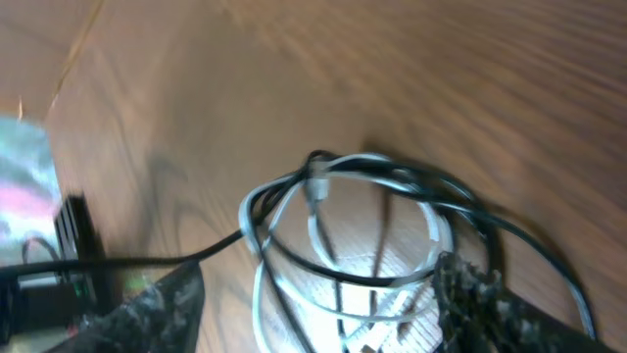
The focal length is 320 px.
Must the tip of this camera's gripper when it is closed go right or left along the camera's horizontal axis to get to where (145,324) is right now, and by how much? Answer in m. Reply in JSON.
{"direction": "left", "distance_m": 0.034}

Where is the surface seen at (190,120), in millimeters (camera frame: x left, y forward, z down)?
(151, 400, -69)

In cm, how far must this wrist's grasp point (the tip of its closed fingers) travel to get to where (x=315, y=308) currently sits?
16.9

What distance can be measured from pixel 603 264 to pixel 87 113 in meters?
0.750

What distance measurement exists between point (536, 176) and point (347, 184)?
0.409 ft

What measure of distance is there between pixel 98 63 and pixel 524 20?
0.714 metres

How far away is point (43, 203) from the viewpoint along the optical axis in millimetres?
895

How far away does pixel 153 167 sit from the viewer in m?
0.430

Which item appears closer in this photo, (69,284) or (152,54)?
(69,284)

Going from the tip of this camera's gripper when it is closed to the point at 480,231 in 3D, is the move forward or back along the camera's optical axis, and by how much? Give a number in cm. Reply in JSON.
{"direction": "forward", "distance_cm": 10.0}

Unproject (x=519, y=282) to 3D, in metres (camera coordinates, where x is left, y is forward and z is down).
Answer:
(-0.119, 0.179, 0.061)

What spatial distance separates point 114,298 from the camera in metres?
0.422

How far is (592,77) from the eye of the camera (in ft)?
0.587

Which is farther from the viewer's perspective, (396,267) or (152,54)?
(152,54)

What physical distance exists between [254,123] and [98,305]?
1.073 feet

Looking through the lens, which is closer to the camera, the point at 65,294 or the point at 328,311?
the point at 328,311

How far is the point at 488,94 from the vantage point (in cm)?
20.8

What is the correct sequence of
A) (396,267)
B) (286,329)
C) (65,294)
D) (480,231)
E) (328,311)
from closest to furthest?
1. (480,231)
2. (396,267)
3. (328,311)
4. (286,329)
5. (65,294)

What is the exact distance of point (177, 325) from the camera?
7.8cm

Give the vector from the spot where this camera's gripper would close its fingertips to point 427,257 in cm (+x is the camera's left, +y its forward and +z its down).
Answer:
(-7.8, 11.5, 2.0)

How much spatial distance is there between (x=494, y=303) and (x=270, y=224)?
236 mm

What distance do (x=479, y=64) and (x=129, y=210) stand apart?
0.452 meters

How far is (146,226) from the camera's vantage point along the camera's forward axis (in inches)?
16.21

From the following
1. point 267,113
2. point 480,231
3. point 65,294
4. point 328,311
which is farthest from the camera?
point 65,294

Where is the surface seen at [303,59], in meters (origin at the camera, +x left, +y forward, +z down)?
(0.007, 0.309, -0.113)

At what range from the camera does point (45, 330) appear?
375mm

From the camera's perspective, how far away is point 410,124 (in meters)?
0.234
